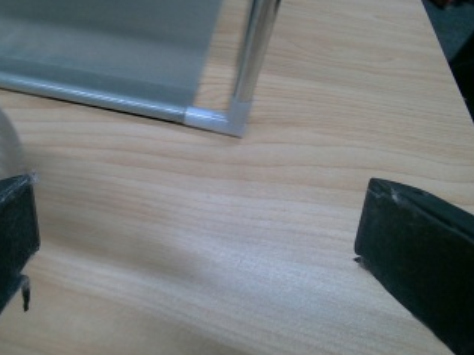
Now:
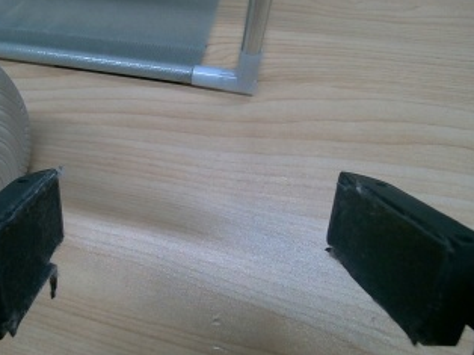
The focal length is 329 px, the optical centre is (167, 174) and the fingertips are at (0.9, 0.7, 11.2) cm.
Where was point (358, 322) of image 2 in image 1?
out of view
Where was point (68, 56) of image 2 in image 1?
[63, 90]
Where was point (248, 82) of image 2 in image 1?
[238, 125]
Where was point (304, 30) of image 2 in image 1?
[290, 75]
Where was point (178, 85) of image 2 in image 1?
[170, 123]
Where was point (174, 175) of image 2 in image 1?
[165, 216]
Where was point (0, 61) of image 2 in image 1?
out of view
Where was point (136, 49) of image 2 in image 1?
[130, 85]
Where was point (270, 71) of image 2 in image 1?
[258, 114]
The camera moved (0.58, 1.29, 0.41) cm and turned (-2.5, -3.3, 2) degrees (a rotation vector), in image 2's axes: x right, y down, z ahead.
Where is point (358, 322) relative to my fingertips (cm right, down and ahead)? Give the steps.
Match in image 1: out of view, so can't triangulate
Depth ≈ 12.0 cm
Right of the camera = (x - centre x) × depth / focal length = (358 - 167) × 12.0 / 329 = 7.0 cm
Down from the camera = (y - centre y) × depth / focal length = (322 - 174) × 12.0 / 329 = 5.4 cm
From the fingertips = (right, down, depth) - fingertips = (7.0, 5.4, 12.0) - (0.9, 0.7, 11.2) = (6.1, 4.7, 0.8) cm
Between the fingers? no
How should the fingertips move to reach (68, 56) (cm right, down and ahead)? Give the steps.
Match in image 1: (63, 90)
Lens distortion: small
With the camera's turn undone = (63, 90) rotated by (2.5, 3.3, -2) degrees = (79, 79)
Shift in y = 79 - 56 = 23 px
Pixels from centre = 79 - 174 = -95 px
Depth = (focal length × move down - pixels from centre × move ahead) / shift = (329 × 1.29 - (-95) × 0.41) / 23 = (424.41 - (-38.95)) / 23 = 463.36 / 23 = 20.1 cm
Right of the camera = (x - centre x) × depth / focal length = (68 - 167) × 20.1 / 329 = -6.0 cm
Down from the camera = (y - centre y) × depth / focal length = (56 - 174) × 20.1 / 329 = -7.2 cm
From the fingertips = (right, down, depth) - fingertips = (-6.0, -7.2, 20.1) - (0.9, 0.7, 11.2) = (-6.9, -7.9, 8.9) cm
Between the fingers? no
